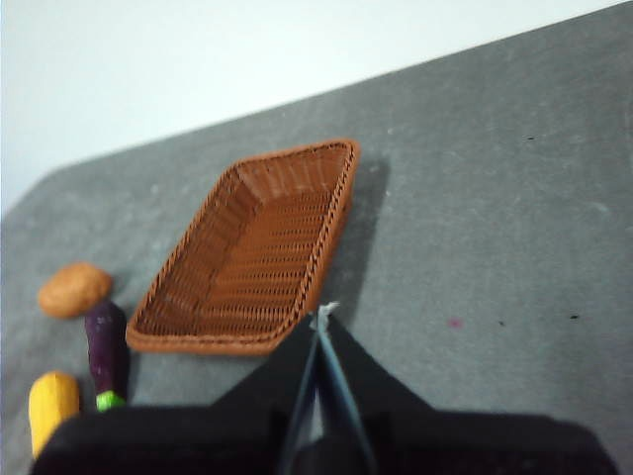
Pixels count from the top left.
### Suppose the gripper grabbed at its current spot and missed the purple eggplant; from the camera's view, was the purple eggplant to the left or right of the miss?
left

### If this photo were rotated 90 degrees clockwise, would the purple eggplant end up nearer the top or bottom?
top

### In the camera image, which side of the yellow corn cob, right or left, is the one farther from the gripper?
left

